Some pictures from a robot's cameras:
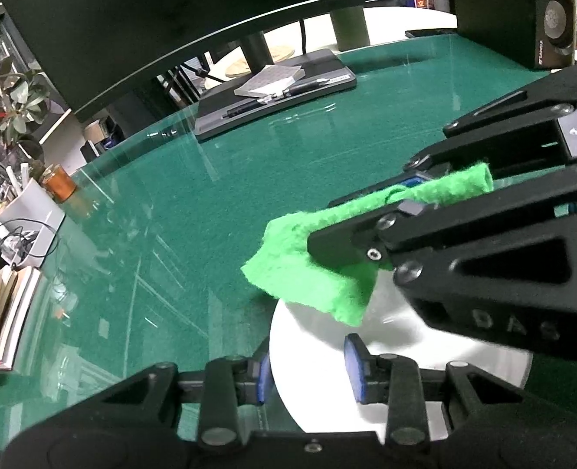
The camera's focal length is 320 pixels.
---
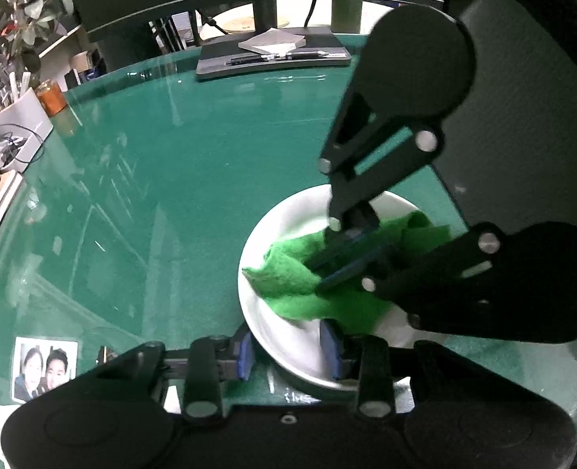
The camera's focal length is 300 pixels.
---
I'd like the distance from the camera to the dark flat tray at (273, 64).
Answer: The dark flat tray at (273, 64) sits 14.2 inches from the camera.
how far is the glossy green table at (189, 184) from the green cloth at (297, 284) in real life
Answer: The direct distance between the green cloth at (297, 284) and the glossy green table at (189, 184) works out to 5.8 inches.
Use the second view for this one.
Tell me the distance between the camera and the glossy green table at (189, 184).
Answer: Seen from the camera, the glossy green table at (189, 184) lies at a depth of 9.8 inches.
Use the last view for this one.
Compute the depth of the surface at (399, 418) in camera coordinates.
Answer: Seen from the camera, the surface at (399, 418) lies at a depth of 2.1 inches.
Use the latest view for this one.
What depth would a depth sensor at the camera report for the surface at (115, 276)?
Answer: The camera sees the surface at (115, 276) at a depth of 7.9 inches.
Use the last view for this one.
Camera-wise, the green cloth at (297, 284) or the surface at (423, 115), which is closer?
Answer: Between the green cloth at (297, 284) and the surface at (423, 115), the one that comes first in depth is the surface at (423, 115).
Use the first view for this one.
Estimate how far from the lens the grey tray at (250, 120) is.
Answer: Relative to the camera, the grey tray at (250, 120) sits at a depth of 15.6 inches.
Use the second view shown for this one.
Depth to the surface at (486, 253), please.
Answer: The range from the camera to the surface at (486, 253) is 3.6 inches.
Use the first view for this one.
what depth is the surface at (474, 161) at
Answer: The distance between the lens and the surface at (474, 161) is 4.0 inches.
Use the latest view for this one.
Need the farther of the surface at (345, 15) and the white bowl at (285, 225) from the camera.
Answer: For the surface at (345, 15) versus the white bowl at (285, 225), the deeper object is the surface at (345, 15).
